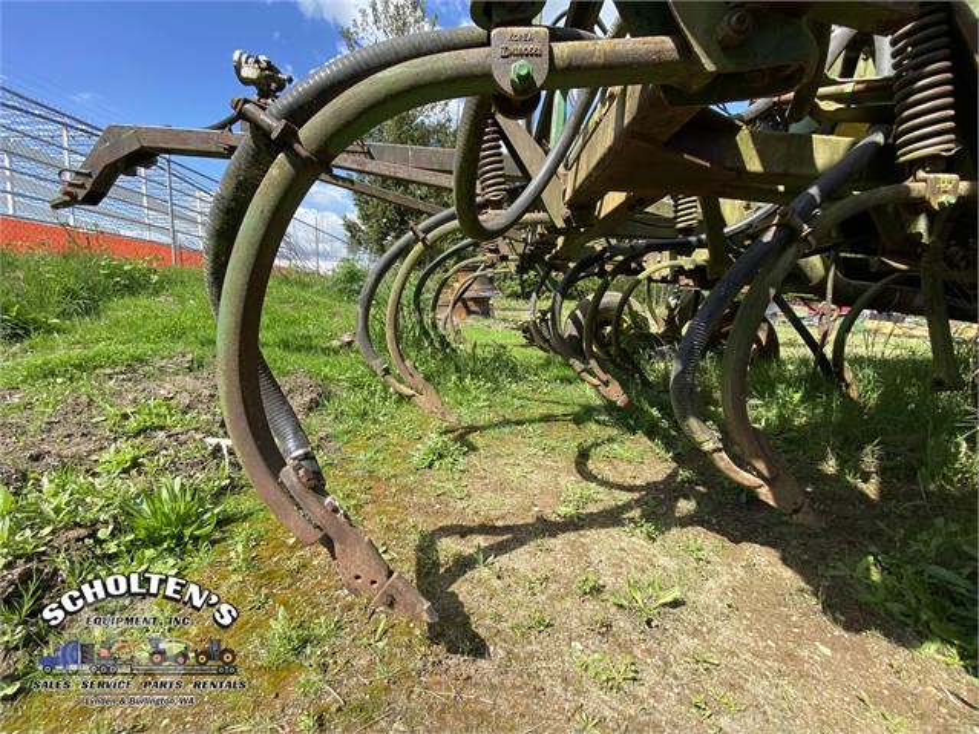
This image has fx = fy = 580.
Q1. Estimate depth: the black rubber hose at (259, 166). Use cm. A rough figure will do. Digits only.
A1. 67

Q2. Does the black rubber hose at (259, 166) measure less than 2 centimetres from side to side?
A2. No.

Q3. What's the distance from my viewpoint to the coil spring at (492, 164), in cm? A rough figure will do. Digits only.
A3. 136

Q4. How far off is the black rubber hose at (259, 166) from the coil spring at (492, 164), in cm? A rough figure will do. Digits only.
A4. 78

